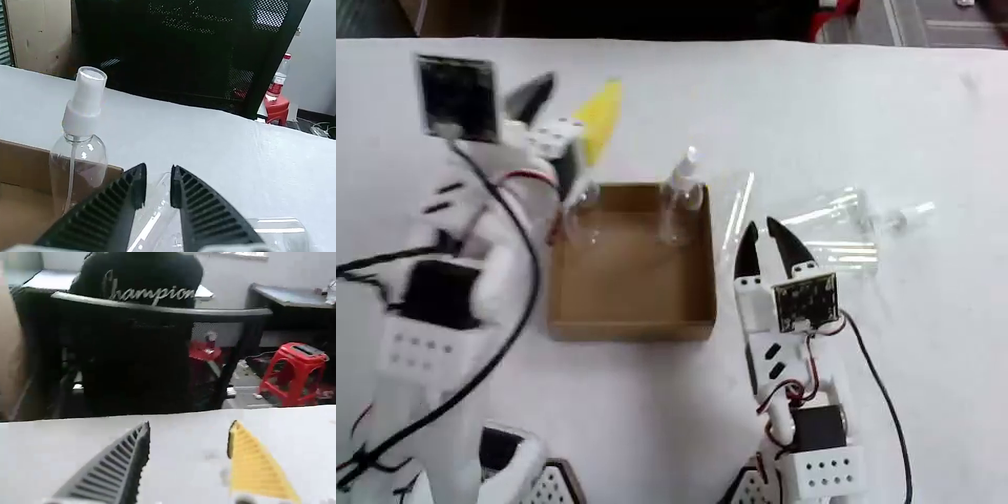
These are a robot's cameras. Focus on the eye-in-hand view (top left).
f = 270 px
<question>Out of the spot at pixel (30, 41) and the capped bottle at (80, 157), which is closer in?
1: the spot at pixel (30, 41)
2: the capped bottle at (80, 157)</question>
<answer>2</answer>
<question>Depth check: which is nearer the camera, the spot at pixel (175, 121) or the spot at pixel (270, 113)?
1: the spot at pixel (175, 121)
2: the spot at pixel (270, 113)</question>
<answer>1</answer>
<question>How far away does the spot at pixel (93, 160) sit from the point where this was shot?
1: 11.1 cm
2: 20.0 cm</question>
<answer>2</answer>
